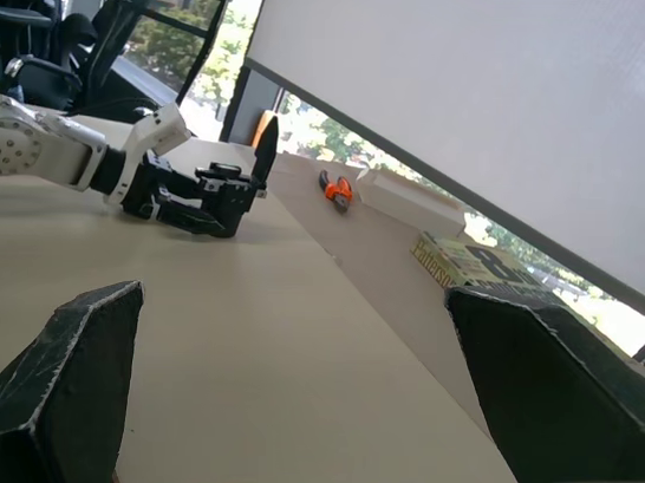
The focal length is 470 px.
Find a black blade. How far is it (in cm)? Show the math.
Pixel: (268, 142)
Endpoints: (259, 183), (272, 117)
Apparent size = sqrt((272 - 259)^2 + (183 - 117)^2) = 67 px
Actual size ≈ 7.0 cm
Distance = focal length * actual size / apparent size = 470 * 7.0 / 67 = 49.1 cm
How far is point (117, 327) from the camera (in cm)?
8.7
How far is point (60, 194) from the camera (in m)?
0.455
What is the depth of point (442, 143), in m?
1.041
